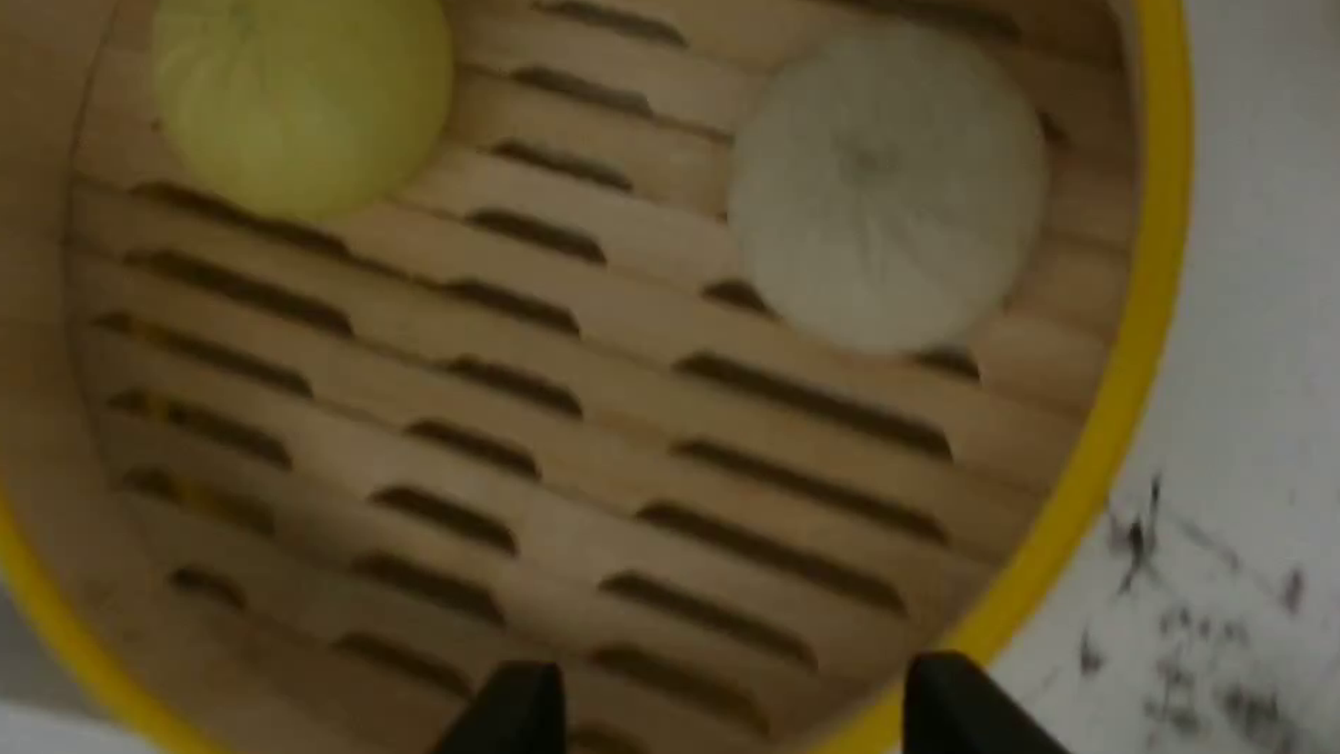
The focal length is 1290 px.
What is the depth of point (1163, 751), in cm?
24.8
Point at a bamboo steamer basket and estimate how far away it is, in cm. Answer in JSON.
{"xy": [1139, 314], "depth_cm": 20.0}
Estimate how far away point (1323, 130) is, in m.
0.248
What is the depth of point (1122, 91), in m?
0.227
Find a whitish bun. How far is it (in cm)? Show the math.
Location: (888, 188)
Edges: (813, 335), (963, 36)
Size in pixels = √((963 - 813)² + (335 - 36)²) = 335 px
Real size ≈ 5.9 cm
Depth = focal length × real size / size in pixels = 1290 × 5.9 / 335 = 22.7 cm
